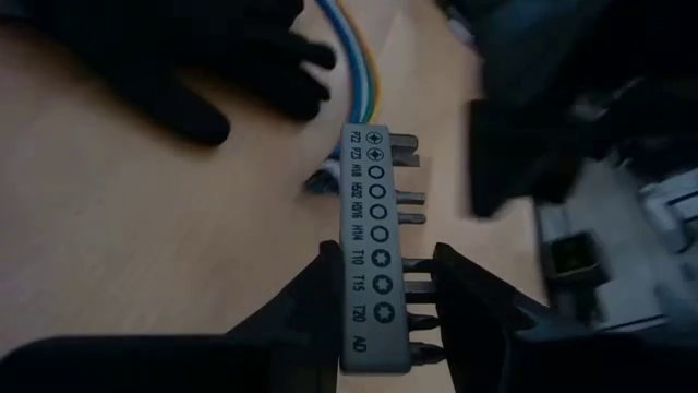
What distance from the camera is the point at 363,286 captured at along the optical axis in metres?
0.094

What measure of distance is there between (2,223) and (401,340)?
0.147 meters

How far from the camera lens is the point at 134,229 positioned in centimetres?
15.1

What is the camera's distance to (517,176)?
136 millimetres

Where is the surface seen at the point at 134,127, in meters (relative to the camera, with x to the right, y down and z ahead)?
(-0.106, -0.035, 0.172)

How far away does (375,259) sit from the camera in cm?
9.8

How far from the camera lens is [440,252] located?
0.098 m

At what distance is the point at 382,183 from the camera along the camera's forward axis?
11.0cm

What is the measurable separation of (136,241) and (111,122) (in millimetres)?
61

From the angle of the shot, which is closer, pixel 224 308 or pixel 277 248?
pixel 224 308

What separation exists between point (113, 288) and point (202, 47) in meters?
0.125

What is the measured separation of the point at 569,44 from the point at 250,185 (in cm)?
16.5

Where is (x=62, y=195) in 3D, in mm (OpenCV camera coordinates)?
(-117, -1, 141)

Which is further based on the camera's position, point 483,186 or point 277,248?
point 277,248

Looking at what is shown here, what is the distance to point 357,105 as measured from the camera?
0.931 ft

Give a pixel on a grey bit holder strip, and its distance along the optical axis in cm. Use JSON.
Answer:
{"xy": [371, 207], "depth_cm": 10.6}

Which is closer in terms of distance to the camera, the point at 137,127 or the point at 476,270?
the point at 476,270

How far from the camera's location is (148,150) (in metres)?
0.171
